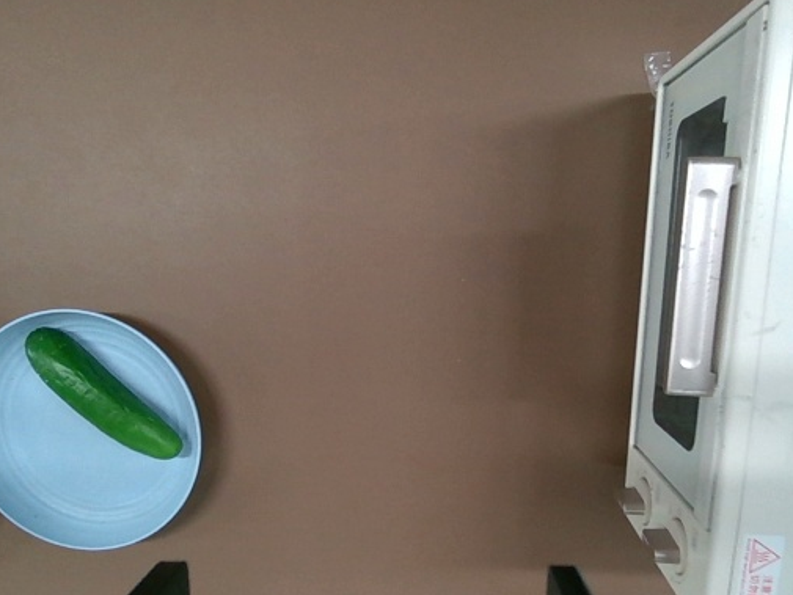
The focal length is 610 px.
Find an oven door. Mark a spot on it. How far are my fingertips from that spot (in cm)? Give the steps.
Where the fingertips would meet: pixel (380, 565), depth ≈ 15.5 cm
Oven door: pixel (688, 303), depth ≈ 33.8 cm
Forward = object depth - fingertip depth = 33.8 - 15.5 = 18.3 cm
Right of the fingertips ≈ 16.1 cm
Down from the fingertips ≈ -8.3 cm
Straight-line distance = sqrt(forward^2 + right^2 + down^2) = sqrt(18.3^2 + 16.1^2 + (-8.3)^2) = 25.7 cm
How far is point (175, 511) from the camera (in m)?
0.528
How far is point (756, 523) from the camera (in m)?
0.343
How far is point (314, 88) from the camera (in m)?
0.503
